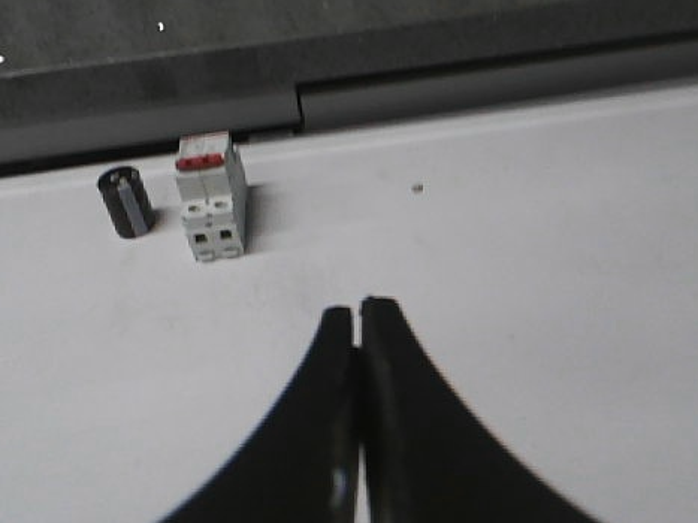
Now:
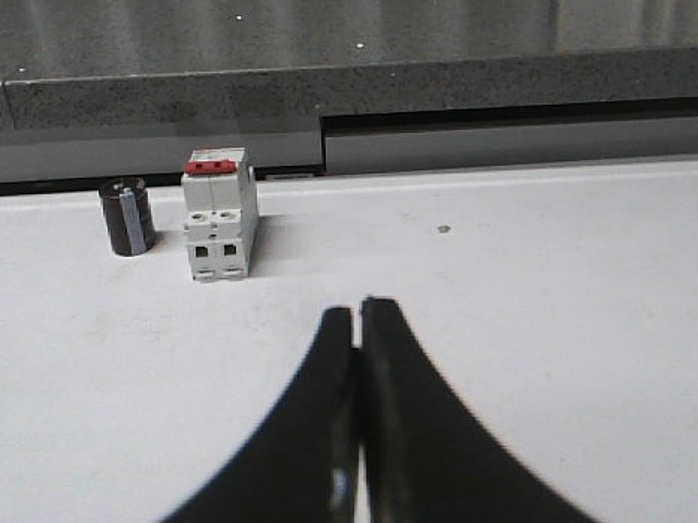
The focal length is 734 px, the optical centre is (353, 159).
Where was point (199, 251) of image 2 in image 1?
[198, 238]
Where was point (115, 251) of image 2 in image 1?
[119, 234]
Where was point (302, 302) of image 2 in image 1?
[296, 277]
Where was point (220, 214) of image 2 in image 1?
[213, 204]
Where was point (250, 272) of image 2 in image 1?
[246, 249]
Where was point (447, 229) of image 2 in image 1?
[421, 188]
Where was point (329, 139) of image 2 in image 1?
[305, 98]
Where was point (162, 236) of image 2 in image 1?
[160, 214]
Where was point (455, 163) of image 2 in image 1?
[424, 110]
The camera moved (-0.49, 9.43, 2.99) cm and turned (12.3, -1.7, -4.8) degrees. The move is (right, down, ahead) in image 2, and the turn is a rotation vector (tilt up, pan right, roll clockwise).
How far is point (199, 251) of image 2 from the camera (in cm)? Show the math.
Match in image 1: (198, 238)
Lens distortion: small
With the camera's turn undone = (198, 238) rotated by (-12.3, 1.7, 4.8) degrees = (201, 389)
Disparity in y = 389 - 251 = 138 px
Pixels from centre = 389 - 159 = 230 px
Depth = (focal length · move down - pixels from centre · move ahead) / disparity = (734 · 9.43 - 230 · 2.99) / 138 = (6921.62 - 687.7) / 138 = 6233.92 / 138 = 45.2 cm
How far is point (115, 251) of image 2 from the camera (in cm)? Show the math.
Match in image 1: (119, 234)
Lens distortion: small
With the camera's turn undone = (119, 234) rotated by (-12.3, 1.7, 4.8) degrees = (121, 378)
Disparity in y = 378 - 251 = 127 px
Pixels from centre = 378 - 159 = 219 px
Depth = (focal length · move down - pixels from centre · move ahead) / disparity = (734 · 9.43 - 219 · 2.99) / 127 = (6921.62 - 654.81) / 127 = 6266.81 / 127 = 49.3 cm
